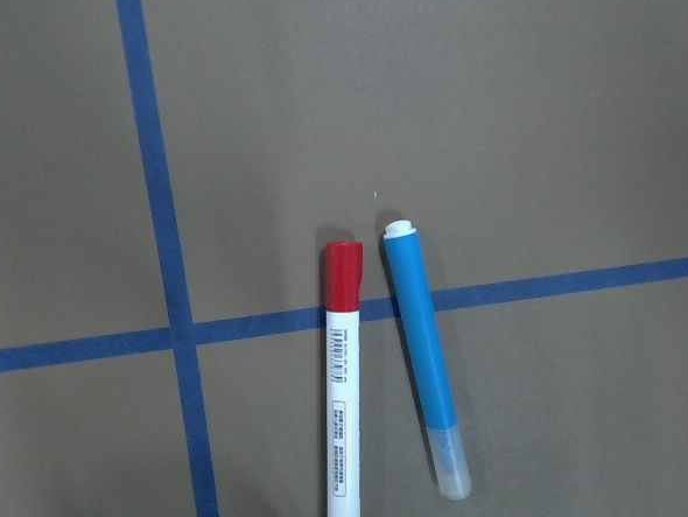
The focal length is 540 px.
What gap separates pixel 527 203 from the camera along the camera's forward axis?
0.261 m

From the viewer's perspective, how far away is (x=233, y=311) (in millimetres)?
246

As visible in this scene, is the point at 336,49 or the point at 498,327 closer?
the point at 336,49

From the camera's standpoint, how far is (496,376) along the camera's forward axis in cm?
26.6

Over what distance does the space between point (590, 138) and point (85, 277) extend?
0.796 ft

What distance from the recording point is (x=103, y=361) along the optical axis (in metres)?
0.240

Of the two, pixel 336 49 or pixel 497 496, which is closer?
pixel 336 49

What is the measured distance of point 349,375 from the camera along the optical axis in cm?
24.2

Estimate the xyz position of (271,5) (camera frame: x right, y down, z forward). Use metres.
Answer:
(-0.032, -0.110, 0.238)

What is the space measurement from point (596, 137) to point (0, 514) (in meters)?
0.326

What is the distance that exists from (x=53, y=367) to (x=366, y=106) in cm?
18.1

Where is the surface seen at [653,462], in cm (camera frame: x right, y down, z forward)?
(16.2, 10.7, 28.1)

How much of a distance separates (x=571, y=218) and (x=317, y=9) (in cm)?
15.4

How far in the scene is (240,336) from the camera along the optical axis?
0.247 m

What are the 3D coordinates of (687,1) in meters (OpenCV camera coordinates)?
(0.167, -0.125, 0.263)

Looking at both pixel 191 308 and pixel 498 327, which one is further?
pixel 498 327

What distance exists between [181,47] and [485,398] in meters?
0.215

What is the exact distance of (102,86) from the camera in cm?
23.1

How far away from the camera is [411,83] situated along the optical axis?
24.9 centimetres

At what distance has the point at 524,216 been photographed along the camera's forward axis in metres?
0.261

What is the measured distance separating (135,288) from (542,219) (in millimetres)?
192
